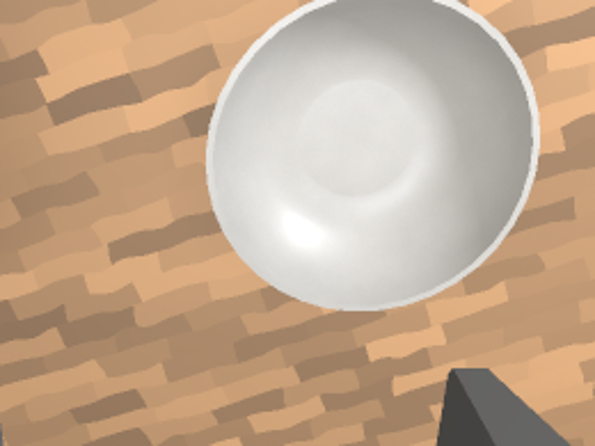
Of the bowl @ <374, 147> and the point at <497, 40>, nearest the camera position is the point at <497, 40>.
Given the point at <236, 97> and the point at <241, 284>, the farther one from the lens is the point at <241, 284>.
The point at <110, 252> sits 38 centimeters from the camera.
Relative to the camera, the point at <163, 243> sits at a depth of 38 centimeters.
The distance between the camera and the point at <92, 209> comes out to 37 centimeters.
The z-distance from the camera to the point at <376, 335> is 41 centimeters.
